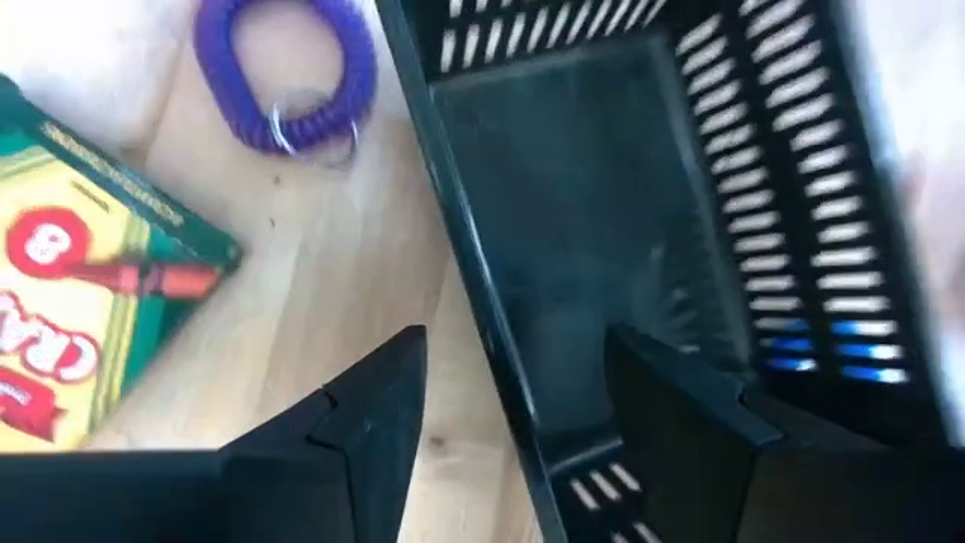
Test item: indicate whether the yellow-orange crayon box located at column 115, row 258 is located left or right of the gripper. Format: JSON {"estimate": "left"}
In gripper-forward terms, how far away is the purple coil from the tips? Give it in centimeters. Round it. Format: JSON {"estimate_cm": 5}
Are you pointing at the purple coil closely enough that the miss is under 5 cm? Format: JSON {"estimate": false}
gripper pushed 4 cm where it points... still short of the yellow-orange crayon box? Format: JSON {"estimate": false}
